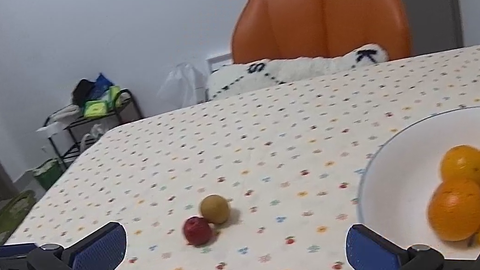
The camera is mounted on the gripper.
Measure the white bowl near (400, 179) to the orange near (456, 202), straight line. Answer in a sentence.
My estimate is 6.2 cm.

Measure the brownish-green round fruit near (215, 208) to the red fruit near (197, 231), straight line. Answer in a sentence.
My estimate is 2.5 cm.

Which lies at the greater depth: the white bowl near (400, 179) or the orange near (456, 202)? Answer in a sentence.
The farther one is the white bowl.

